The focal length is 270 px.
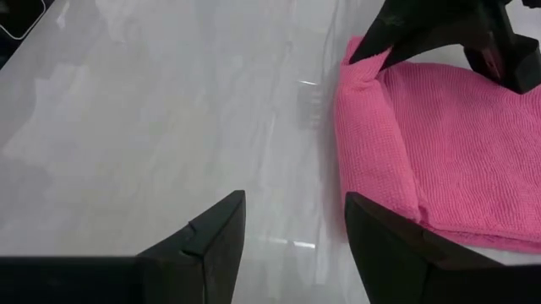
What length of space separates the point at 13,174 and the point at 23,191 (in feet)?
0.045

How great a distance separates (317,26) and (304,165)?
0.137 meters

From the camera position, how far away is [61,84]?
0.193m

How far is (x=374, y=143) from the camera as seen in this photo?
0.176m

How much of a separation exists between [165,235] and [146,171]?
0.043 metres

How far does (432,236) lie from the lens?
7.0cm

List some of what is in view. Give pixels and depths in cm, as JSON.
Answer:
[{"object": "thick roll", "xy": [372, 143], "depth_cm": 17.6}]

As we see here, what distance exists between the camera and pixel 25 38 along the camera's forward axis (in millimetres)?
204

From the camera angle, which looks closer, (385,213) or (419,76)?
(385,213)

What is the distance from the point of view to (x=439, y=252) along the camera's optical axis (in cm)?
6.1

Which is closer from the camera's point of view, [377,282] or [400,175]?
[377,282]

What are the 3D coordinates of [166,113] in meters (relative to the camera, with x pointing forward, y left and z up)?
(0.194, 0.076, 0.028)

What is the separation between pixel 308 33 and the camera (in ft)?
0.791

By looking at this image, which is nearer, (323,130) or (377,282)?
(377,282)

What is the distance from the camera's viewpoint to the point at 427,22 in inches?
7.21

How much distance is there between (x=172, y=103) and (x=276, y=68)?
86 mm

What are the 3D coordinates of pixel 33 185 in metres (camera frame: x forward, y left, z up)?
(0.163, 0.144, -0.020)

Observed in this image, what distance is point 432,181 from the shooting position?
0.182m
